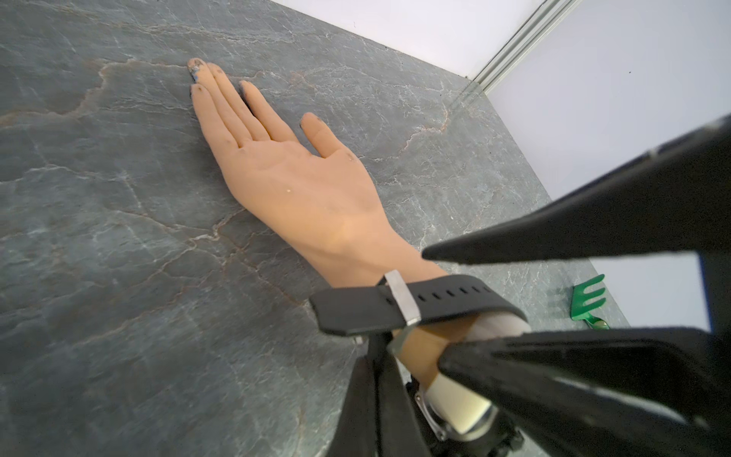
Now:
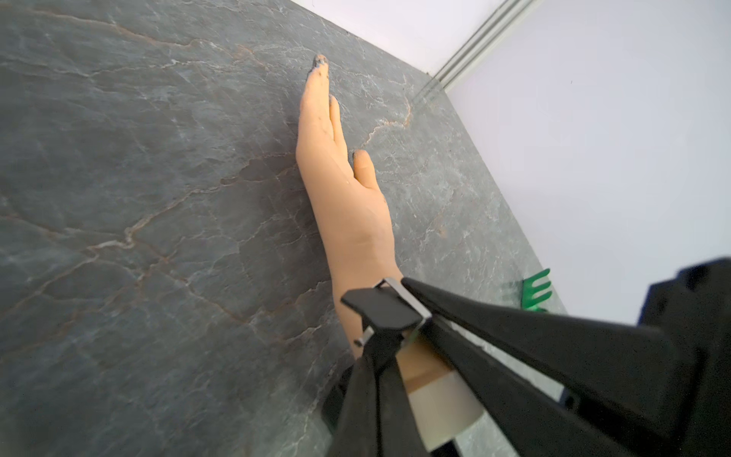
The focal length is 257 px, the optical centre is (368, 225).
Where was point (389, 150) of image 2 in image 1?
[426, 155]
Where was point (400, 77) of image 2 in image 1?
[437, 84]
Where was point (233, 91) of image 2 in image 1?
[289, 112]
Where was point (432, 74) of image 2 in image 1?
[471, 78]
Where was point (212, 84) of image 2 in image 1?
[272, 107]
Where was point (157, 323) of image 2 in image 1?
[236, 299]
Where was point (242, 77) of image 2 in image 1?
[295, 99]
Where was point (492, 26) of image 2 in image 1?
[535, 23]
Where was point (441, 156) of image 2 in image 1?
[480, 159]
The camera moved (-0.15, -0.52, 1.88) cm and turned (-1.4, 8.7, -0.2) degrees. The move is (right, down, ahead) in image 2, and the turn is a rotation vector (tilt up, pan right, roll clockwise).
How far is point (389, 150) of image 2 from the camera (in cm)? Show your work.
Match in image 1: (426, 155)
Lens distortion: small
With the camera's turn undone = (426, 155) rotated by (1.4, -8.7, 0.2) degrees = (387, 150)
Parallax in x = 387 − 389 = -2 px, too small to triangulate
Depth ≈ 30.9 cm
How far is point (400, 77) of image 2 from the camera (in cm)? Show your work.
Match in image 1: (437, 84)
Lens distortion: small, but non-square pixels can throw off triangulation
Depth ≈ 43.2 cm
